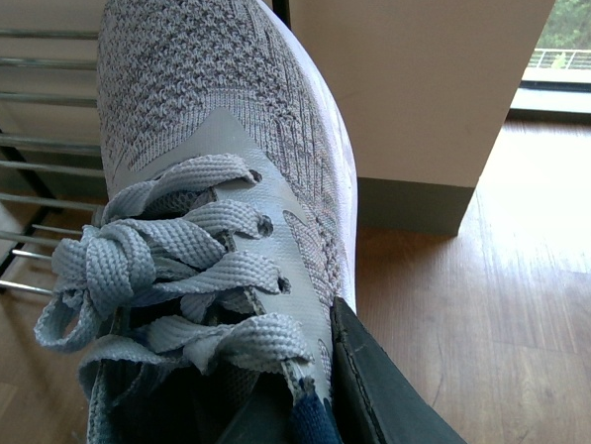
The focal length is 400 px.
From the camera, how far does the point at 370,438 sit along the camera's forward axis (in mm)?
60

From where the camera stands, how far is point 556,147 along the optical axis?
83.8 centimetres

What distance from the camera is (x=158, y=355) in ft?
0.250

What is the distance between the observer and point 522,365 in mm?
560

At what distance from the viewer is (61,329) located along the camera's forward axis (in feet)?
0.275

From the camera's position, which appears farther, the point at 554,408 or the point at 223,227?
the point at 554,408

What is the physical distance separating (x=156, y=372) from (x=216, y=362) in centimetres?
2.0

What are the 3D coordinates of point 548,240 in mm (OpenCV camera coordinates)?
(443, 32, 690)

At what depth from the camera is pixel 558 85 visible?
2.926 ft

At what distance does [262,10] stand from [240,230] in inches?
3.44

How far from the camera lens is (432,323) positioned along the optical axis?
604mm

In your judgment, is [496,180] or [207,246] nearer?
[207,246]

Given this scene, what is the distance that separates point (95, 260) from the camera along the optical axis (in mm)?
71

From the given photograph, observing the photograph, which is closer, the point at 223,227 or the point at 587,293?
the point at 223,227

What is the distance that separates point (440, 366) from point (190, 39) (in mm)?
567

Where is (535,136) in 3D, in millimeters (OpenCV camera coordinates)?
(525, -188, 864)

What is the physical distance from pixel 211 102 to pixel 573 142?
0.967m
